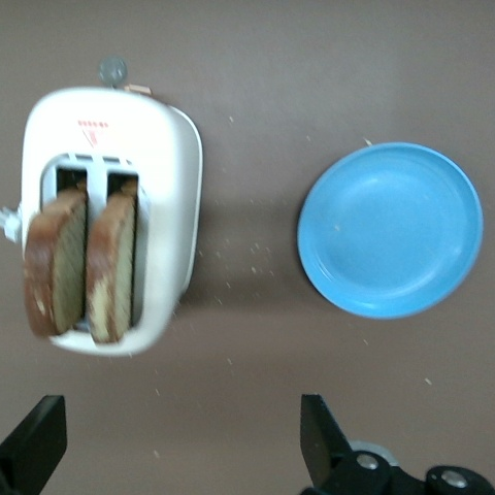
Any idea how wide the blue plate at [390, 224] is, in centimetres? around 19.6cm
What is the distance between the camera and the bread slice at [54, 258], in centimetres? around 26.4cm
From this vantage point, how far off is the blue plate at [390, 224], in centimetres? around 45.7cm
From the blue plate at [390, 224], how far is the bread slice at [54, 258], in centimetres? around 36.7cm
